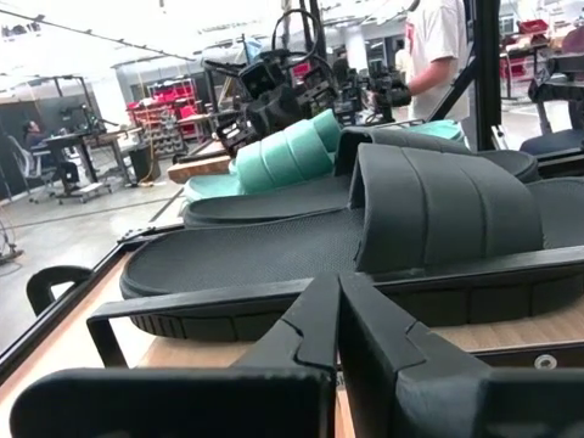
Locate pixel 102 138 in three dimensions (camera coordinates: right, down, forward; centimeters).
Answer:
(-257.6, -110.4, 546.0)

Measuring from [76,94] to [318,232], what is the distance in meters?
5.95

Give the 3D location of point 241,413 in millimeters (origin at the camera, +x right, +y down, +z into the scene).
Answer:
(-4, 17, 34)

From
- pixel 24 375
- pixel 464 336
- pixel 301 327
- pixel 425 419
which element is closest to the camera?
pixel 425 419

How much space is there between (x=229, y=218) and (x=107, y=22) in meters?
5.75

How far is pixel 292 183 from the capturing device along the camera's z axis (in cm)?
33.2

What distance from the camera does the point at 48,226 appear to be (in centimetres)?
472.5

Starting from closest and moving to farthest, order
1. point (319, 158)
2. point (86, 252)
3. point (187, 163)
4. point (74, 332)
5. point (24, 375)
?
point (319, 158)
point (24, 375)
point (74, 332)
point (187, 163)
point (86, 252)

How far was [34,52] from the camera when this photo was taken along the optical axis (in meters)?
4.92

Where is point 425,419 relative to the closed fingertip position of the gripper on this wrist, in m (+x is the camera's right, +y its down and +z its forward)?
(0.003, 0.006, -0.059)

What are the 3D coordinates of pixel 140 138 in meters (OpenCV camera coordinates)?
(-2.123, -1.137, 5.615)

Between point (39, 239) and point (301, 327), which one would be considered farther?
point (39, 239)

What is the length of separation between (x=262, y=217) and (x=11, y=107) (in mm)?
5951

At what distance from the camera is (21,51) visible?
487.5cm

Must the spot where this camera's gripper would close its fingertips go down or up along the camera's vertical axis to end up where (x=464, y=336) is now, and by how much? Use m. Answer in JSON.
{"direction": "down", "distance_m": 0.034}

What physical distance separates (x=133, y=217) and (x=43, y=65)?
2.37 metres

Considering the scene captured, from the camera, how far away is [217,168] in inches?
70.43

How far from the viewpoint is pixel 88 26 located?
4.93 m

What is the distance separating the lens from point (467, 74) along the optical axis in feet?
2.28

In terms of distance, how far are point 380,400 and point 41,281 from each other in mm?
713

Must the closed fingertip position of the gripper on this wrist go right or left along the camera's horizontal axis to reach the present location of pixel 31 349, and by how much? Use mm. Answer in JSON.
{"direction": "left", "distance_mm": 342}

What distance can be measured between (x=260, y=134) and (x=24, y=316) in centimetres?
289.3

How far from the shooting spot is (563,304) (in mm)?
171

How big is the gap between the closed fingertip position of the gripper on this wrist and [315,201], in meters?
0.17

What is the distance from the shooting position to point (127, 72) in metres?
5.32

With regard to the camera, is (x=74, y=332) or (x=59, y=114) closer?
(x=74, y=332)

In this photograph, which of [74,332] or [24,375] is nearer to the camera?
[24,375]
